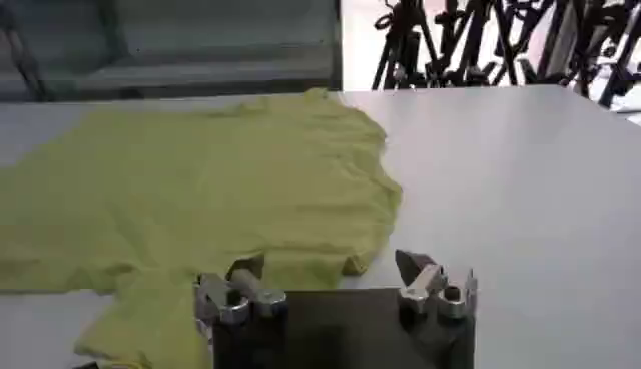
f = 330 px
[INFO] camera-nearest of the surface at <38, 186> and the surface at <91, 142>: the surface at <38, 186>
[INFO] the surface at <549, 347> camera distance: 0.21 meters
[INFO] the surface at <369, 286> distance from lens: 0.25 meters
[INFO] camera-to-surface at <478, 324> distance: 0.22 meters
